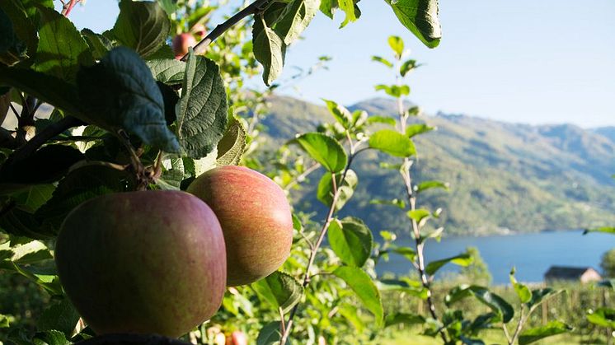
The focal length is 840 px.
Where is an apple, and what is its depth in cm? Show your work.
Location: (143, 263)
Edge pixels: (55, 254), (225, 269)
Apparent size = sqrt((225 - 55)^2 + (269 - 254)^2) = 171 px
True size ≈ 8.3 cm
Depth = focal length * true size / apparent size = 840 * 8.3 / 171 = 40.8 cm
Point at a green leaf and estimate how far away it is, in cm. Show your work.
Location: (201, 108)
Edge pixels: (198, 158), (203, 57)
Apparent size = sqrt((203 - 198)^2 + (158 - 57)^2) = 101 px
True size ≈ 5.6 cm
Depth = focal length * true size / apparent size = 840 * 5.6 / 101 = 46.6 cm
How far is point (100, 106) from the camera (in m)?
0.405
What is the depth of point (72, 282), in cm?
40.6
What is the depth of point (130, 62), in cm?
40.1
